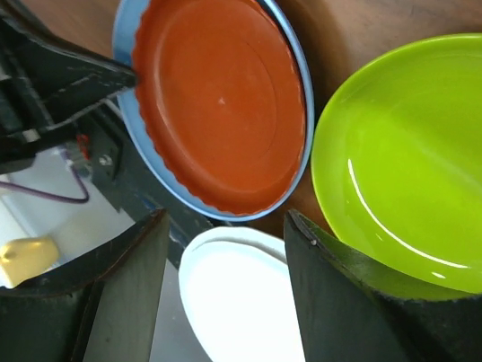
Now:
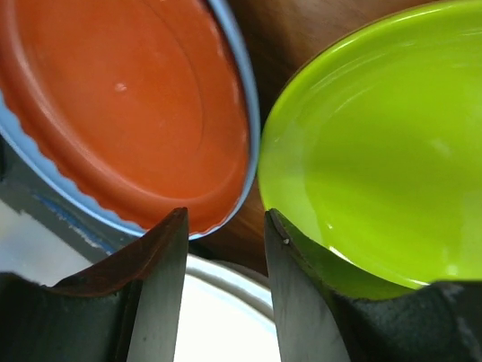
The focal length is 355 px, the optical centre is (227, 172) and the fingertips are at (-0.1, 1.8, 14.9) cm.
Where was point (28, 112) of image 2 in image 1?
[152, 119]
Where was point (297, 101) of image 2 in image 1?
[339, 109]
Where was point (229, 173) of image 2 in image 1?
[287, 168]
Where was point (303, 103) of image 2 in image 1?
[344, 110]
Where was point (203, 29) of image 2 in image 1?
[283, 60]
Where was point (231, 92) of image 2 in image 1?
[297, 103]
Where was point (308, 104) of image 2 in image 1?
[348, 110]
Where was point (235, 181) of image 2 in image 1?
[289, 174]
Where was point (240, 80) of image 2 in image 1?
[303, 94]
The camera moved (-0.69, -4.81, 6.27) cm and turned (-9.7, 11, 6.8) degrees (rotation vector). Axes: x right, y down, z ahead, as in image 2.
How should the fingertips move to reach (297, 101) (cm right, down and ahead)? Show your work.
Match in image 1: (339, 109)
Lens distortion: small
Corrected for the turn = (339, 109) rotated by (9.7, -11, -6.8) degrees = (259, 39)
Shift in y = 39 - 101 = -62 px
Pixels from centre = 39 - 172 = -133 px
Depth = (focal length × move down - pixels from centre × move ahead) / shift = (355 × (-4.81) - (-133) × 6.27) / (-62) = (-1707.55 - (-833.91)) / (-62) = -873.64 / (-62) = 14.1 cm
Right of the camera = (x - centre x) × depth / focal length = (297 - 227) × 14.1 / 355 = 2.8 cm
Down from the camera = (y - centre y) × depth / focal length = (101 - 172) × 14.1 / 355 = -2.8 cm
From the fingertips = (right, down, depth) - fingertips = (2.8, -2.8, 14.1) - (-0.1, 1.8, 14.9) = (2.9, -4.6, -0.8) cm
Would the fingertips close on that exact spot? no
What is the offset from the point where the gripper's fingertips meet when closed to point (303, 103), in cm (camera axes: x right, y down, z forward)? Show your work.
Match in image 1: (344, 110)
Lens distortion: small
Corrected for the turn = (344, 110) rotated by (9.7, -11, -6.8) degrees = (264, 40)
Shift in y = 40 - 103 = -63 px
Pixels from centre = 40 - 172 = -132 px
Depth = (focal length × move down - pixels from centre × move ahead) / shift = (355 × (-4.81) - (-132) × 6.27) / (-63) = (-1707.55 - (-827.64)) / (-63) = -879.91 / (-63) = 14.0 cm
Right of the camera = (x - centre x) × depth / focal length = (303 - 227) × 14.0 / 355 = 3.0 cm
Down from the camera = (y - centre y) × depth / focal length = (103 - 172) × 14.0 / 355 = -2.7 cm
From the fingertips = (right, down, depth) - fingertips = (3.0, -2.7, 14.0) - (-0.1, 1.8, 14.9) = (3.1, -4.5, -0.9) cm
Would the fingertips close on that exact spot? no
